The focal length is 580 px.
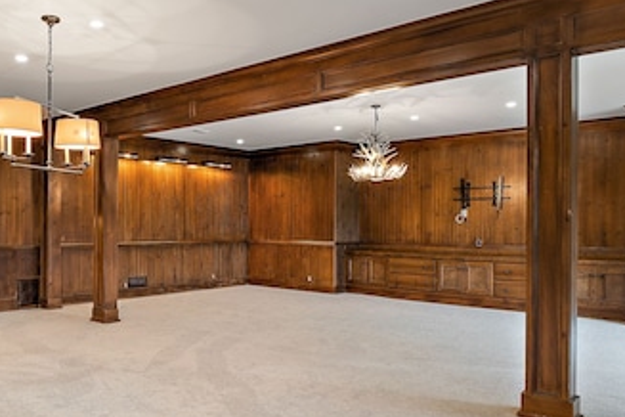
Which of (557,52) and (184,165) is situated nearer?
(557,52)

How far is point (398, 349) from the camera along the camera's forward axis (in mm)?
6138

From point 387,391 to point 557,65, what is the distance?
2.55 meters

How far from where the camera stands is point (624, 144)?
9.04 m

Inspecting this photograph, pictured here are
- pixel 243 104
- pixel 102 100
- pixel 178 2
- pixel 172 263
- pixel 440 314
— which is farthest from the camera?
pixel 172 263

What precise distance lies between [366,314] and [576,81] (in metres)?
4.86

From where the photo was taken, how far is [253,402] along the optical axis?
407 cm

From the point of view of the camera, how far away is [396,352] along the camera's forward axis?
5.95 meters

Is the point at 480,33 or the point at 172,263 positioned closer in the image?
the point at 480,33

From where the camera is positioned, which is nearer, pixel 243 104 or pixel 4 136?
pixel 4 136

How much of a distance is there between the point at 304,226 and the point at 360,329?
14.3 feet

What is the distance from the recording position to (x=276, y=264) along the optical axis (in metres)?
11.7

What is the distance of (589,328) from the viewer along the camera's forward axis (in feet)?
25.9

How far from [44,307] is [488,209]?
7.23m

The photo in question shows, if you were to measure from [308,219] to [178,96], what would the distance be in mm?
5351

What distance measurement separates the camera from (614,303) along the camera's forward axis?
28.9 ft

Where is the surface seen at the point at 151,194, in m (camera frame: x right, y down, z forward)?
(-2.90, -0.25, 10.06)

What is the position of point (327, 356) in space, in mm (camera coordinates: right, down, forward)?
(117, 1435, 5632)

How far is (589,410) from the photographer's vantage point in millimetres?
4433

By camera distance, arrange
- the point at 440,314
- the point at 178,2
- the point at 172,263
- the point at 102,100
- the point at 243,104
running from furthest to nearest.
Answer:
the point at 172,263, the point at 440,314, the point at 102,100, the point at 243,104, the point at 178,2

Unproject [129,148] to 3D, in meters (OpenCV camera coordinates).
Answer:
(-3.18, -1.04, 9.64)

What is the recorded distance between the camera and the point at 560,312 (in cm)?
412

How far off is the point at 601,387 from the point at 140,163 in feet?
24.6
